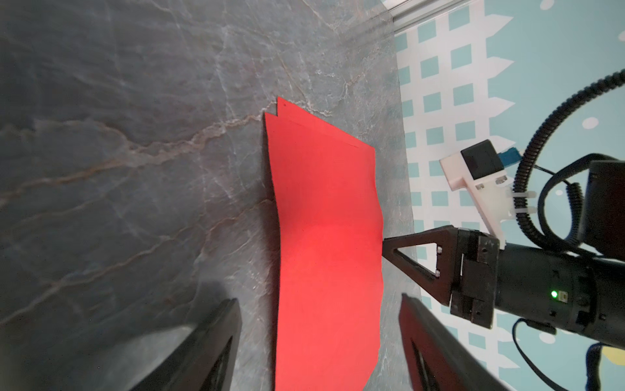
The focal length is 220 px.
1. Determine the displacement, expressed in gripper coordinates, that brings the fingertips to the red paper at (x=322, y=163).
0.5 cm to the right / 3.1 cm up / 9.1 cm forward
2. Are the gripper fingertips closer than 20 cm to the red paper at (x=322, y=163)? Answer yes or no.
yes
